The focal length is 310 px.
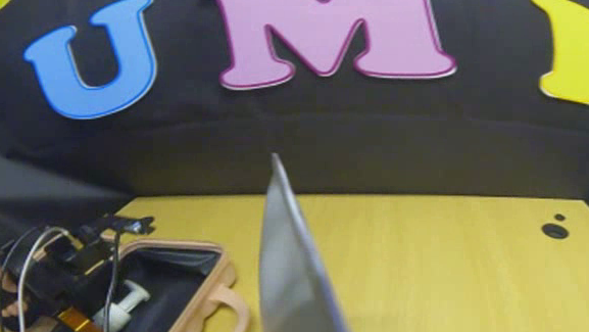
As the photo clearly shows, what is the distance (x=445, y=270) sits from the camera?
0.39m

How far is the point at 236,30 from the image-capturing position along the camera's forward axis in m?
0.46

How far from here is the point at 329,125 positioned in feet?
1.78

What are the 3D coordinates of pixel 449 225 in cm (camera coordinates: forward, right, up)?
(48.9, 27.5, -10.3)

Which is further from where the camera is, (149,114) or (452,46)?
(149,114)

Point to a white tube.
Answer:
(300, 319)

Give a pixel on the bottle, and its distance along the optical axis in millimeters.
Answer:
[119,307], 370 millimeters

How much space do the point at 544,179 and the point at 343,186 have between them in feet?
1.47

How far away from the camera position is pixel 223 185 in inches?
26.39

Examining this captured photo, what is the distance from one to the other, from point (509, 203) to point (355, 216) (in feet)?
1.11

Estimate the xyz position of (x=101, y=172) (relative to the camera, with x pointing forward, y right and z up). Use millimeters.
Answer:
(646, -467, 21)

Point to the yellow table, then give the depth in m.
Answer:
[485,307], 0.305 m

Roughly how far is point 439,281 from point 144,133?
0.63m

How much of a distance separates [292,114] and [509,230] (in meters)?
0.46

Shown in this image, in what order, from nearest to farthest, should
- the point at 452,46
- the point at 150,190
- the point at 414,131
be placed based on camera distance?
the point at 452,46
the point at 414,131
the point at 150,190

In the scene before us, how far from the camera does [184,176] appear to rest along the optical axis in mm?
670

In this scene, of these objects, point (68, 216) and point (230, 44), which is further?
point (68, 216)

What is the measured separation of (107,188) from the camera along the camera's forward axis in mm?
675

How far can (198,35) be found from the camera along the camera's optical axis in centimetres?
47.0

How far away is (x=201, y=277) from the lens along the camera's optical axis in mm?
445
